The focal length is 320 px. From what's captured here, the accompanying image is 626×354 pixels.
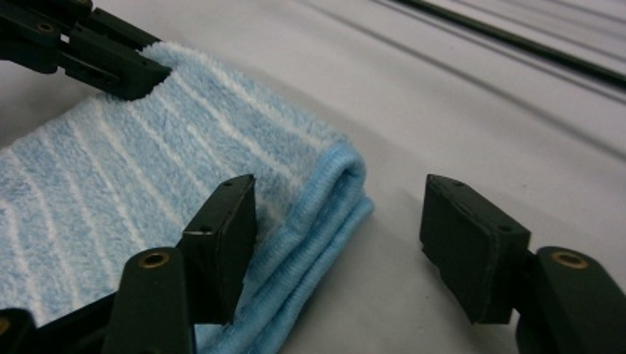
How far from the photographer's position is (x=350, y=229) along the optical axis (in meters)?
0.092

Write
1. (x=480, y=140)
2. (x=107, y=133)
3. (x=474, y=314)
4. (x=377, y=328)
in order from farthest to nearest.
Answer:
1. (x=107, y=133)
2. (x=480, y=140)
3. (x=377, y=328)
4. (x=474, y=314)

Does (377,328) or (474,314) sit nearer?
(474,314)

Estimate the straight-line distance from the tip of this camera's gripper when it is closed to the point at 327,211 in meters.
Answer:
0.025

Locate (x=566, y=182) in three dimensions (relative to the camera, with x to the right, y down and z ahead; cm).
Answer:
(8.8, 0.2, 11.1)

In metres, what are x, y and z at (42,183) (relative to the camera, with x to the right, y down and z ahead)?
(-0.116, 0.003, 0.136)

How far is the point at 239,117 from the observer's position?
0.421 ft

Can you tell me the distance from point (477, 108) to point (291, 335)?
114 mm

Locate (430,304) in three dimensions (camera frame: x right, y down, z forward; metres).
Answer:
(0.038, 0.042, 0.103)

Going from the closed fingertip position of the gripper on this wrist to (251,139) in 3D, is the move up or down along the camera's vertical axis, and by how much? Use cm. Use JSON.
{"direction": "up", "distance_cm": 2.0}

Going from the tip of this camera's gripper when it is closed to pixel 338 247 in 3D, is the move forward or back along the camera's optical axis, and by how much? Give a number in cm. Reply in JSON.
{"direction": "back", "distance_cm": 2.2}

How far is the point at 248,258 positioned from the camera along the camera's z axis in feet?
0.273

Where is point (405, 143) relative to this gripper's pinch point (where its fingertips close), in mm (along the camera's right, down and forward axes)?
(29, -20, 19)

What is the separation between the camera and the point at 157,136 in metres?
0.130

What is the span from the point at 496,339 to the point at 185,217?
0.328 ft

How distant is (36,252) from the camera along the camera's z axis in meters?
0.113

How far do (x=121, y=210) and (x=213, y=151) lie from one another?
0.038m

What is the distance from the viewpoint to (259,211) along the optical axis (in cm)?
9.2

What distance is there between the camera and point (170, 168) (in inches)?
4.59

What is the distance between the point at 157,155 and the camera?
4.82 inches

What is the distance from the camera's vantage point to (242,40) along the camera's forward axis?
0.604ft

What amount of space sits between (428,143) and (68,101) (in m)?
0.211

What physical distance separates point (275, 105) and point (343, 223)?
49mm

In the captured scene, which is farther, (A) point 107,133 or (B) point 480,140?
(A) point 107,133

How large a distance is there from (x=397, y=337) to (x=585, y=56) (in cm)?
13.4

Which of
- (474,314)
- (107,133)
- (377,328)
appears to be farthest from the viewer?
(107,133)

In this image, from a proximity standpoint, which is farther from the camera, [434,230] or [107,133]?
[107,133]
